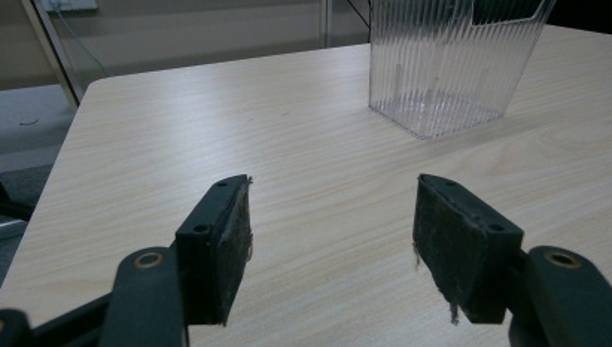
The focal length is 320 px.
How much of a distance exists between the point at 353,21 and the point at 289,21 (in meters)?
0.34

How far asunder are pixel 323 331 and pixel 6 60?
1.76 metres

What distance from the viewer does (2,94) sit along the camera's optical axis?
1457mm

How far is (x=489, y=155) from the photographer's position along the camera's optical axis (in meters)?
0.24

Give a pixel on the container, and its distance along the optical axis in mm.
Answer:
(444,63), 223 mm

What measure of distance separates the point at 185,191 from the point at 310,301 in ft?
0.38

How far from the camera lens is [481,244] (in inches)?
2.70

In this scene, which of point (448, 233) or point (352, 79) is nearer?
point (448, 233)

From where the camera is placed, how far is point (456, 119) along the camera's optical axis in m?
0.26

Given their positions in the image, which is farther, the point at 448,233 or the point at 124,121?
the point at 124,121

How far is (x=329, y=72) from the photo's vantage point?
1.352 ft

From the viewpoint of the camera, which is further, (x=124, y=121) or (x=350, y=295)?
(x=124, y=121)

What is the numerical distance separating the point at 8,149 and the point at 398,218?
1.58m

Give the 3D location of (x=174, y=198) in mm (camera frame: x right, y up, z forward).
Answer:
(-83, -16, 205)

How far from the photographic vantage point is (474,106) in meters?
0.26

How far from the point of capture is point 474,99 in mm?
259

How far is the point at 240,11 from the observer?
61.45 inches

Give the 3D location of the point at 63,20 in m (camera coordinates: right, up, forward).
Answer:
(-0.991, 0.627, 1.315)
